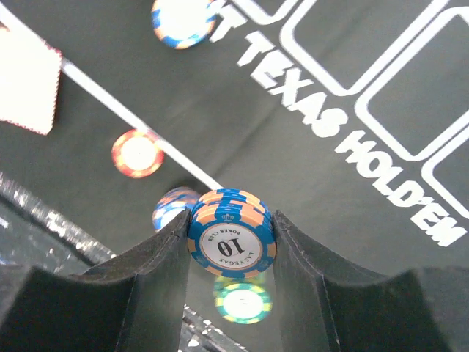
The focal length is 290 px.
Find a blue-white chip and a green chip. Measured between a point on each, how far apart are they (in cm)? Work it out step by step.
Blue-white chip: pixel (172, 207), depth ~ 22.7 cm
Green chip: pixel (242, 302), depth ~ 21.8 cm
Difference in the image plane ~ 9.0 cm
Depth difference = 22.7 - 21.8 = 0.9 cm
Distance = sqrt(difference in the image plane**2 + depth difference**2) = sqrt(9.0**2 + 0.9**2) = 9.0 cm
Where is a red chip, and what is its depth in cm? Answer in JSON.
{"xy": [137, 153], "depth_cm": 24.4}
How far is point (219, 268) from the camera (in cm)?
13.1
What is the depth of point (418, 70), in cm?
21.0
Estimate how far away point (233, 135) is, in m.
0.241
